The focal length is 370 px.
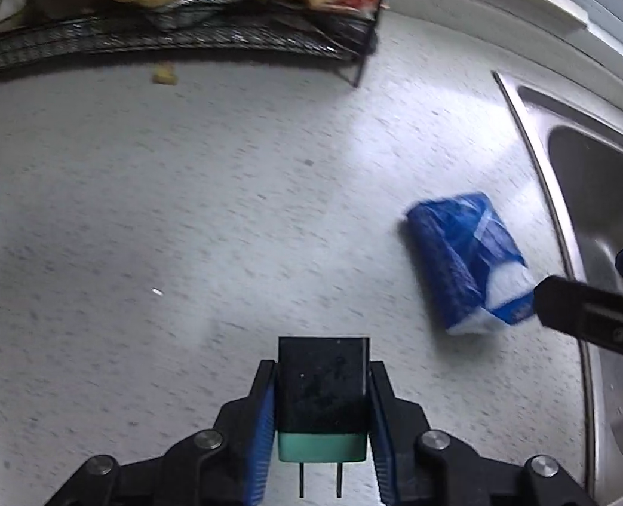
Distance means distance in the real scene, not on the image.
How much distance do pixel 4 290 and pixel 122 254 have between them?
8.9cm

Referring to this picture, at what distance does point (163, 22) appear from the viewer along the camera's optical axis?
0.736 ft

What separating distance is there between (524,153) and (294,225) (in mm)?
236

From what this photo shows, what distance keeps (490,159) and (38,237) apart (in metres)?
0.35

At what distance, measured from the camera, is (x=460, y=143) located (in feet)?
0.91

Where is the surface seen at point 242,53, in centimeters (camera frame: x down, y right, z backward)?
(-17.5, -6.1, -28.0)

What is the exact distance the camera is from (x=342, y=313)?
0.20 metres

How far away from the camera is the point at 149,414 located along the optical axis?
0.521 ft

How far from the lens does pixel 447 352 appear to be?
19.9 cm

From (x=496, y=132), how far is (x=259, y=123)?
21.3 cm

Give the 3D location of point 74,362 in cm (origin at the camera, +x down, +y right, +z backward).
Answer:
(5.7, -12.9, -16.1)

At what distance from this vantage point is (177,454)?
65 mm

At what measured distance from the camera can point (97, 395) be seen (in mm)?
157

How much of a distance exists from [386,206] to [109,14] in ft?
0.85

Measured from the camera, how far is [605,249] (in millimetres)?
457

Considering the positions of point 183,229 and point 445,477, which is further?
point 183,229

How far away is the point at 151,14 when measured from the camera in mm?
214

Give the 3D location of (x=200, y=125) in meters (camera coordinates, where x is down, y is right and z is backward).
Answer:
(-0.091, -0.078, -0.240)

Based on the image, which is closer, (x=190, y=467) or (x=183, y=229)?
(x=190, y=467)

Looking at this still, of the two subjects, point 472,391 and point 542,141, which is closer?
point 472,391

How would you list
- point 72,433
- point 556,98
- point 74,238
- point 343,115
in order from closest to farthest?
point 72,433, point 74,238, point 343,115, point 556,98

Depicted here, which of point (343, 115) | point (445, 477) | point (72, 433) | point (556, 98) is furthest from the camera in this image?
point (556, 98)

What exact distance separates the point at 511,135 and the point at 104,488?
37.3 centimetres
